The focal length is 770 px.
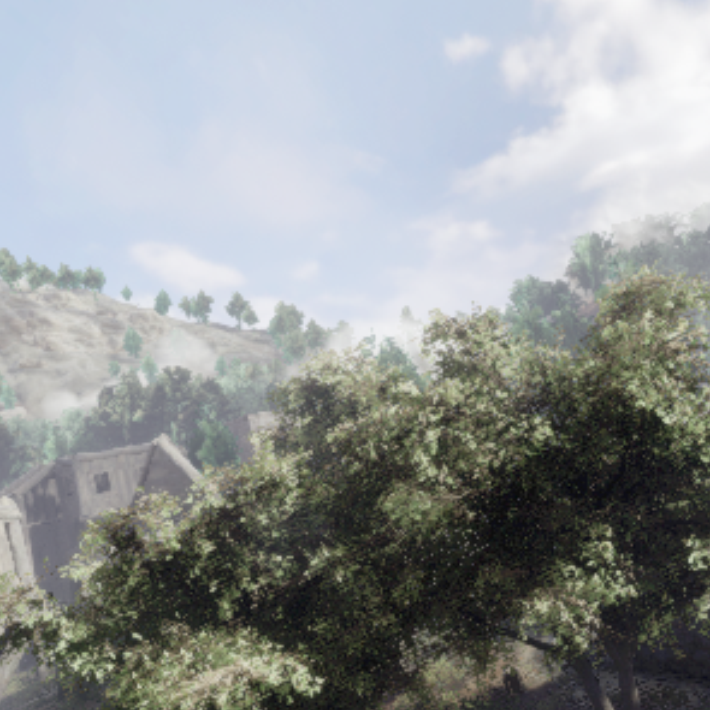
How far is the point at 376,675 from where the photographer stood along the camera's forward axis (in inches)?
427

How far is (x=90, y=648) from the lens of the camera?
31.6 ft

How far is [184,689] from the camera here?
7840 millimetres

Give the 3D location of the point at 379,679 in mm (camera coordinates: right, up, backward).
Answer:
(378, -4996, -11131)

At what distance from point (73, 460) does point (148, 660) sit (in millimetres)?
30503

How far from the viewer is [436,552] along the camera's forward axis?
1426 centimetres

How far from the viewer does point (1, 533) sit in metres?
18.9

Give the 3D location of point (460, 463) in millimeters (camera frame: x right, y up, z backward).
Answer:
(1432, -1535, -10135)

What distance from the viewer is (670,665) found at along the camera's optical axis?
54.3 ft

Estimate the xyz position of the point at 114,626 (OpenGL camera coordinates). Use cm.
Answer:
(-365, -424, -1144)

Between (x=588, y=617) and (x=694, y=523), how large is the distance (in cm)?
229

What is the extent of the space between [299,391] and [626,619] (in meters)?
10.7

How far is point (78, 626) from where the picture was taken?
964 cm

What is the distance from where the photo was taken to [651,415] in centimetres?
983

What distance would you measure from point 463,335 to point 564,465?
123 inches

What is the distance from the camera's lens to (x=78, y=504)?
122 feet
